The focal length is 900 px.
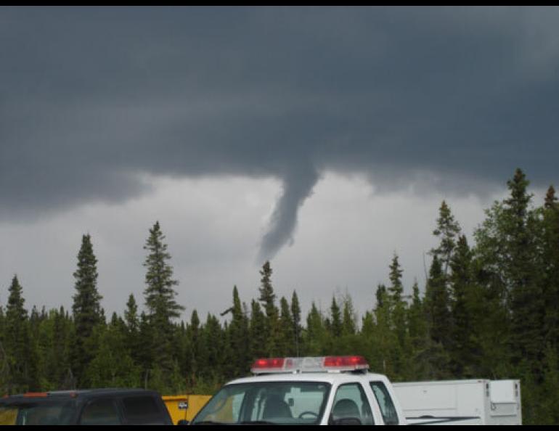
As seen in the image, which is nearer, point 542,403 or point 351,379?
point 351,379

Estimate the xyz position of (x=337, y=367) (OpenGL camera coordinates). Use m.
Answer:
(0.81, -2.11, -12.50)

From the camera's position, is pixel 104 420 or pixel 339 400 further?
pixel 104 420

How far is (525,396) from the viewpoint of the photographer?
57.6 m

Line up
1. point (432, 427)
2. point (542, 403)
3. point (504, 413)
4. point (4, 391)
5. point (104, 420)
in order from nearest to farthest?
point (432, 427)
point (104, 420)
point (504, 413)
point (4, 391)
point (542, 403)

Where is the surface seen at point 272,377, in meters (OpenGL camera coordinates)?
(-0.09, -2.16, -12.01)

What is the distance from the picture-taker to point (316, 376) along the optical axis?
11742 mm

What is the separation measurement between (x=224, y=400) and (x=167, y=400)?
38.0ft

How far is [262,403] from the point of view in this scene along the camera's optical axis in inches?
460

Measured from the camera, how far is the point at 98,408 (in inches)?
543

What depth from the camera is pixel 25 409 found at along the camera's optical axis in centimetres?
1329

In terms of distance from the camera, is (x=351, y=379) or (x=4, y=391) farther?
(x=4, y=391)

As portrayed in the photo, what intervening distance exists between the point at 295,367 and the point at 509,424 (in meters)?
12.5

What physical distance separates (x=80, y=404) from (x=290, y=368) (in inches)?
130

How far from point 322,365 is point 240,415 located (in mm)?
1487

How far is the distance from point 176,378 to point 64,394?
63584 mm

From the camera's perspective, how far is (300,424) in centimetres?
1092

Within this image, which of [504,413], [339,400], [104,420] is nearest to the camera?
[339,400]

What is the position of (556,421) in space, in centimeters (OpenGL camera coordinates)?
(1675, -1245, -5450)

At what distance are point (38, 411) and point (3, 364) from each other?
1657 inches

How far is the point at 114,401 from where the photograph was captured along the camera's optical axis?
14.3m

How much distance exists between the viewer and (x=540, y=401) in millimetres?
62344

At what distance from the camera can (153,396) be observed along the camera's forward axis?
1534 cm
